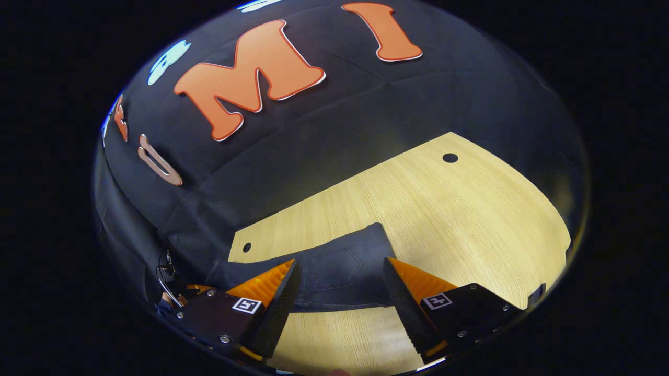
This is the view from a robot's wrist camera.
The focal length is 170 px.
What's the z-distance of the point at (426, 212) from the camera (centimeters)?
37.9
What's the camera depth reading for the point at (362, 273) (centimeters)?
31.6
Estimate the distance between the camera and the point at (389, 112). (in centimeters)
43.8
At what distance from the camera does the point at (457, 222) appear (centimeters)?
31.2
If I'm looking through this camera, how far away is the point at (414, 140) (centimeters)?
54.9
Please report the distance between the lens and the point at (370, 106). (in centimeters)
41.5
How much distance separates the camera from the point at (373, 106) (centimeters)?
41.7
